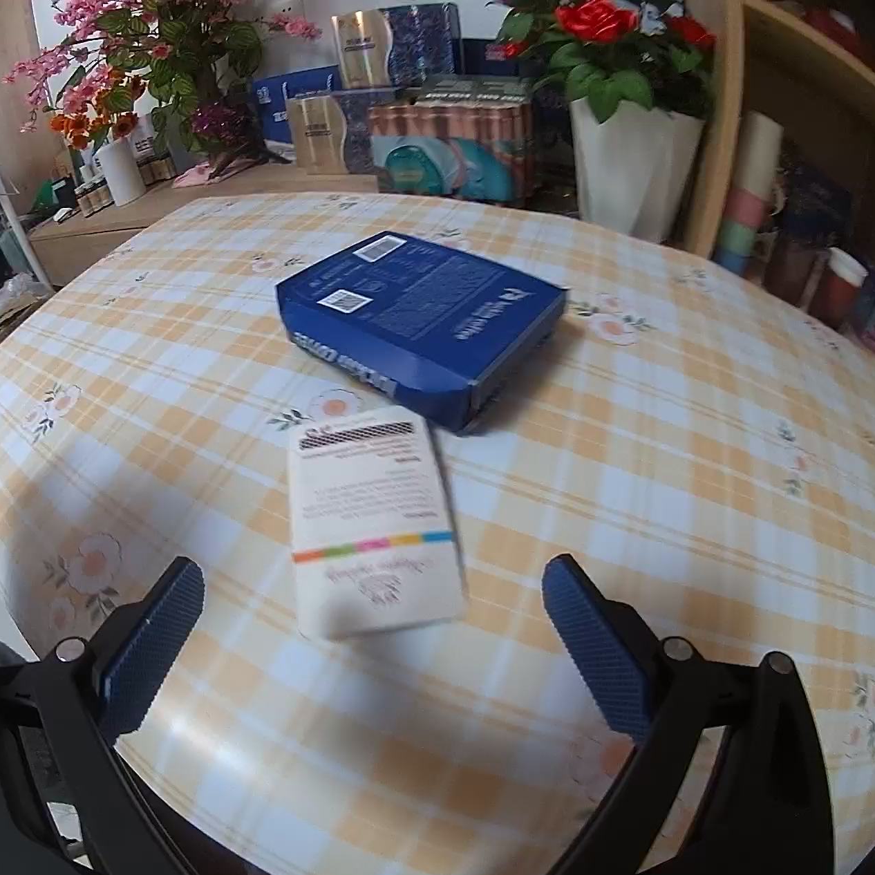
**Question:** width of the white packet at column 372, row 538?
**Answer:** Maybe 3 in.

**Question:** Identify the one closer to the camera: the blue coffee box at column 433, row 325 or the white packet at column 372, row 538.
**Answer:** Should be the white packet.

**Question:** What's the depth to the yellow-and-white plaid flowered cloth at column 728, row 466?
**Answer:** Maybe 7 in.

